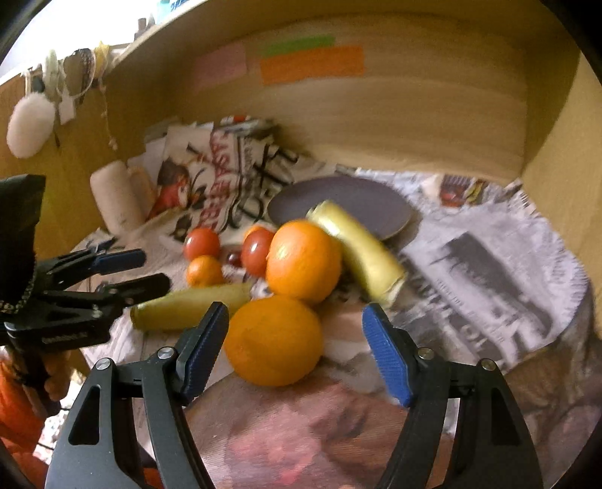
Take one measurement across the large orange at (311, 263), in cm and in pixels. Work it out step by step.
True span ~ 5.4 cm
Endpoints: (269, 250), (340, 272)
Span in pixels = sqrt((340 - 269)**2 + (272 - 250)**2) = 74 px
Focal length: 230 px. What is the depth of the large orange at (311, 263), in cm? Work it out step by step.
Depth = focal length * true span / span in pixels = 230 * 5.4 / 74 = 16.8 cm
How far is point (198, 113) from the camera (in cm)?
47.0
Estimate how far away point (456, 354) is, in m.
0.122
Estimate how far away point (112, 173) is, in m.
0.307
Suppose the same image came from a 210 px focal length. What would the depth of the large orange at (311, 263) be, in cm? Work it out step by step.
Depth = focal length * true span / span in pixels = 210 * 5.4 / 74 = 15.3 cm
